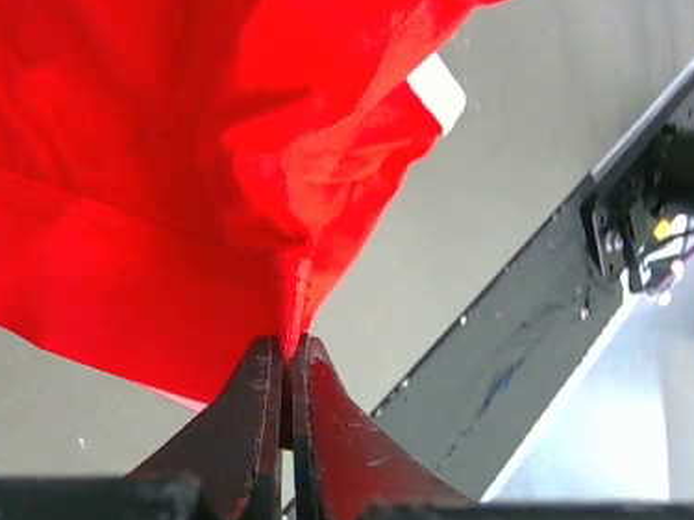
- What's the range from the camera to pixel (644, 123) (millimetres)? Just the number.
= 530
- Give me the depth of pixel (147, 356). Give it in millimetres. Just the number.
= 152
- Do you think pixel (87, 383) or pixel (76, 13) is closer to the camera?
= pixel (76, 13)
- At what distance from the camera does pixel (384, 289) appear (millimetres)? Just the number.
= 355
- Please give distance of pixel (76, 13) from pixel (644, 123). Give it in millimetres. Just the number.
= 465
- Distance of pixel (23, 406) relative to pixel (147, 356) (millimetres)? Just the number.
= 105
